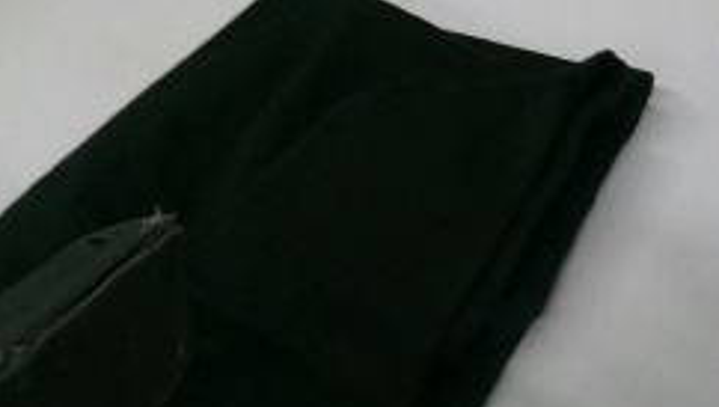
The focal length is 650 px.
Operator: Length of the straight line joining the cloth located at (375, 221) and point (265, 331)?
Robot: 0.049 m
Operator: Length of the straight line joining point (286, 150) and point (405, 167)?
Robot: 0.051 m
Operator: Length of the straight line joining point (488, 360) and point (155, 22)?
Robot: 0.261 m
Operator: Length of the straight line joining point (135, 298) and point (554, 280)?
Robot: 0.132 m
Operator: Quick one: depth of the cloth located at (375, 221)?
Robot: 0.214 m
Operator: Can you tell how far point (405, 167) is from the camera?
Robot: 0.223 m
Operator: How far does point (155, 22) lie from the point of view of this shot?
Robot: 0.347 m
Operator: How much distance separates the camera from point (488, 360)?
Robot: 0.174 m
